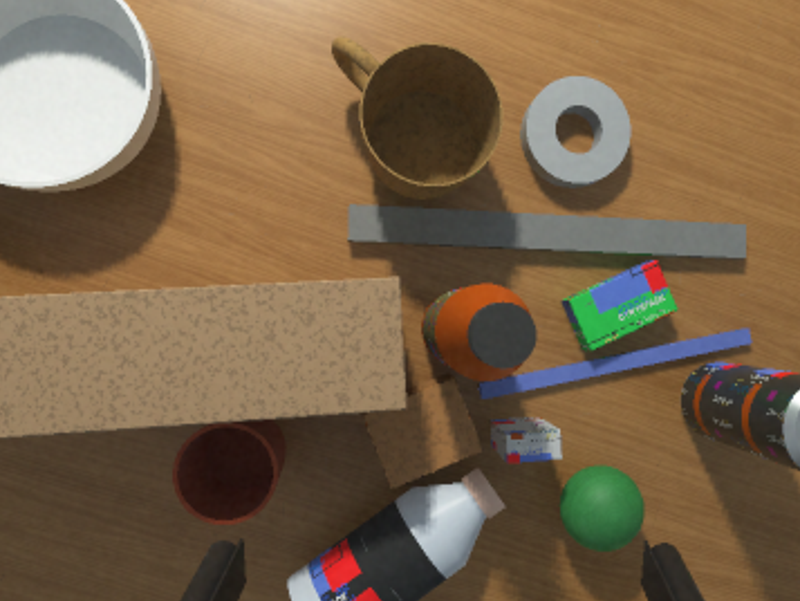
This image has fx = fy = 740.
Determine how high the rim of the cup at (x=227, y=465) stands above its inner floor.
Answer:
6.4 centimeters
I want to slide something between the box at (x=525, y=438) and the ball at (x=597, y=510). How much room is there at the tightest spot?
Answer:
2.5 centimeters
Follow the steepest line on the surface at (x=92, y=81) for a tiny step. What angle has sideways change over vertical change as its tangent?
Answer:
90 deg
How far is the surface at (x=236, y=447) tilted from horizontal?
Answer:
0 deg
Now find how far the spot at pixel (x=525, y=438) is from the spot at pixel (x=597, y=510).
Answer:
6.5 centimeters
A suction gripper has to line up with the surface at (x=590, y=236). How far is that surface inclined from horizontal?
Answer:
0 deg
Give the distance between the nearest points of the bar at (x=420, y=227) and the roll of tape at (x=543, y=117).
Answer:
2.1 centimeters
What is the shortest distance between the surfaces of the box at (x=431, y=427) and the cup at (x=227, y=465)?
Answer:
5.2 centimeters
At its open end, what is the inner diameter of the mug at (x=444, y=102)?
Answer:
7.9 centimeters
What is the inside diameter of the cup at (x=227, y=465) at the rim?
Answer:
5.1 centimeters
